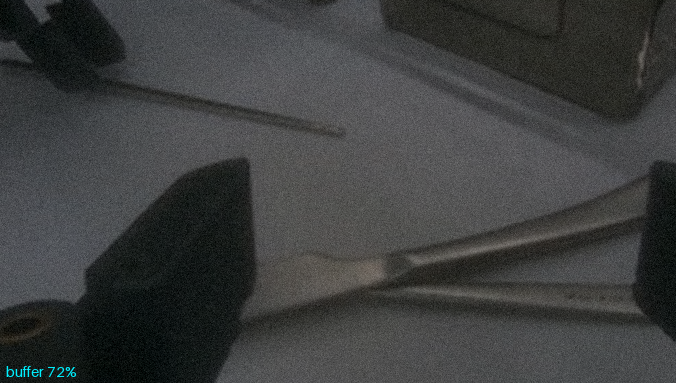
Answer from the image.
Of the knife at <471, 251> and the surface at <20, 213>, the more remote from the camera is the surface at <20, 213>.
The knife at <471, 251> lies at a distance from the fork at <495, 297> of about 0.019 meters.
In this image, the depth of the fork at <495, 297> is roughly 0.200 meters.
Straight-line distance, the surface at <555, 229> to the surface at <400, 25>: 0.154 meters.
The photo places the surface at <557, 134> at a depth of 0.247 meters.
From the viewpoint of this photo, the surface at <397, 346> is 0.201 meters away.
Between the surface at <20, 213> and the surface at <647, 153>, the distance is 0.280 meters.
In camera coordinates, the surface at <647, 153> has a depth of 0.229 meters.
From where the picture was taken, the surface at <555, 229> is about 0.212 meters away.
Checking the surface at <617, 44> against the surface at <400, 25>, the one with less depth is the surface at <617, 44>.
